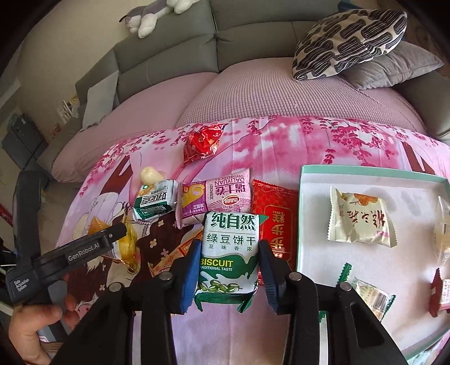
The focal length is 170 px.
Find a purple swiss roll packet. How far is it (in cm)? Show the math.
Position in the image: (216, 196)
Endpoints: (180, 204), (251, 190)
Size in pixels = √((251 - 180)² + (204 - 190)²) = 72 px
Physical size ≈ 8.6 cm
Depth = focal length × physical size / size in pixels = 170 × 8.6 / 72 = 20.3 cm
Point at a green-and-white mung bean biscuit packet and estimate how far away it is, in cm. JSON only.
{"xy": [229, 253], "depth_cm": 10.8}
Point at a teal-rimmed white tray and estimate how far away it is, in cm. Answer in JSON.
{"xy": [374, 171], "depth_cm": 15.8}
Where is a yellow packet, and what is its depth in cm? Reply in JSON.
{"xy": [129, 239], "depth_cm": 20.3}
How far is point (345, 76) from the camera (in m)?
0.300
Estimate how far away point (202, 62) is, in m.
0.683
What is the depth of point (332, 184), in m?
0.190
